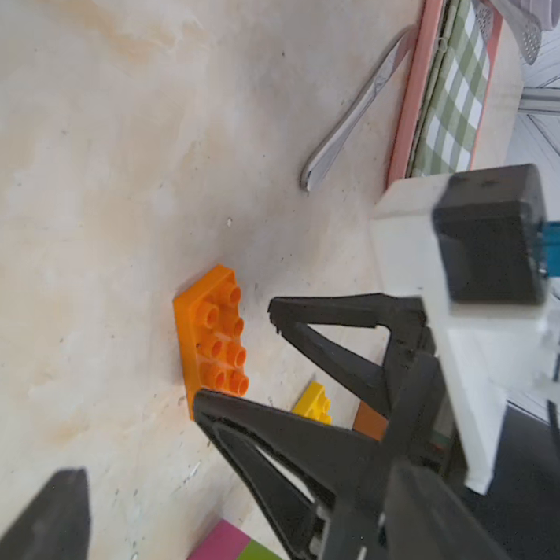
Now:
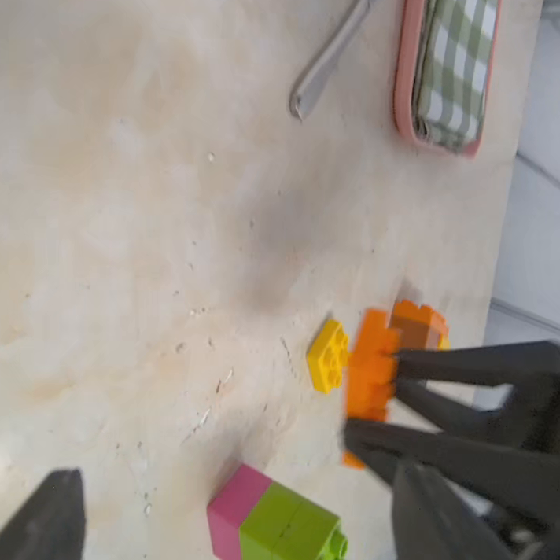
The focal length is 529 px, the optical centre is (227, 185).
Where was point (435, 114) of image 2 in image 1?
hidden
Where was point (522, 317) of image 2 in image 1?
hidden
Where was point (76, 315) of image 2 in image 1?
[98, 363]
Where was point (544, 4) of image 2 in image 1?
[522, 98]
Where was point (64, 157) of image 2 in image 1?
[108, 215]
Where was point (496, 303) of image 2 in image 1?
hidden
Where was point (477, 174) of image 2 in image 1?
hidden
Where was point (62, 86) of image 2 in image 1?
[115, 152]
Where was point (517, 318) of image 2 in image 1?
hidden
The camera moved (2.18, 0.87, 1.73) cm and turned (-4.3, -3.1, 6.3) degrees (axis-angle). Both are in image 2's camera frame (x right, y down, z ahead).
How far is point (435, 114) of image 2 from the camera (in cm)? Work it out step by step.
Match in image 1: hidden, so can't triangulate
Depth by eye ≈ 41.5 cm
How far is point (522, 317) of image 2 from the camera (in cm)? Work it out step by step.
Match in image 1: hidden, so can't triangulate
Depth by eye ≈ 75.2 cm
